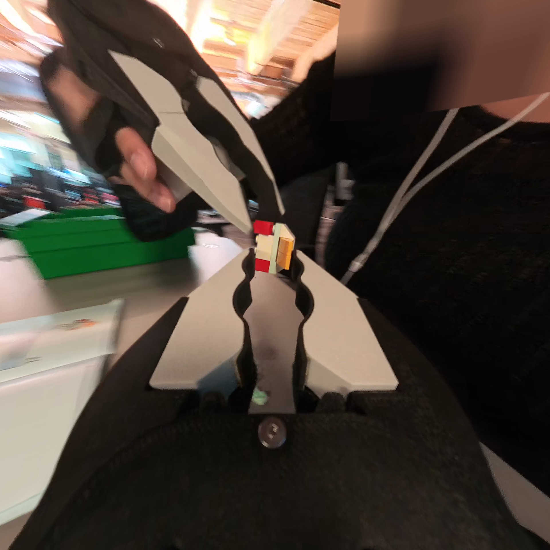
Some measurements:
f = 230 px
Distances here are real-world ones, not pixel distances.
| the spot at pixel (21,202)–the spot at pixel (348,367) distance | 191.9 inches |
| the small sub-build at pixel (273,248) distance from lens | 5.7 inches |
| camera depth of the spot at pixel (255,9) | 147.8 inches |
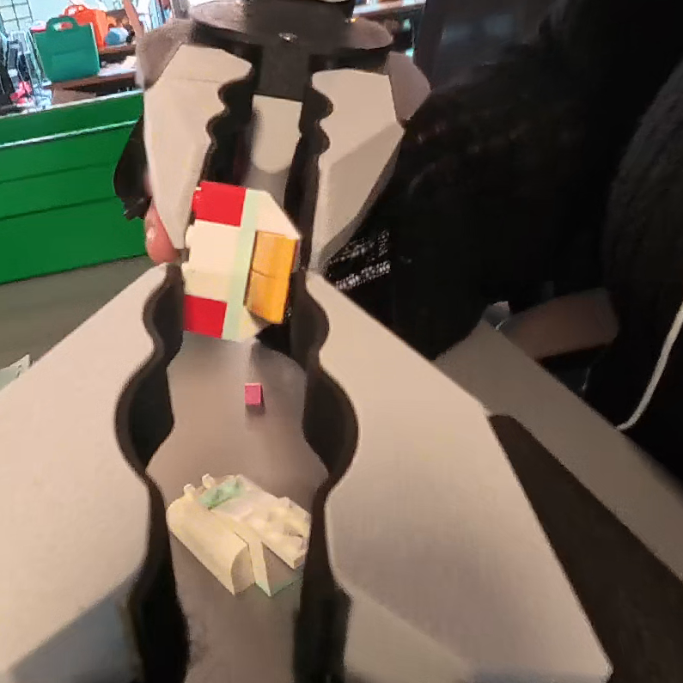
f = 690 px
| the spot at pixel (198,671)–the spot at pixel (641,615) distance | 5.9 inches |
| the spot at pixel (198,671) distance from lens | 7.5 inches |
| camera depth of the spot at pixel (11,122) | 24.3 inches |
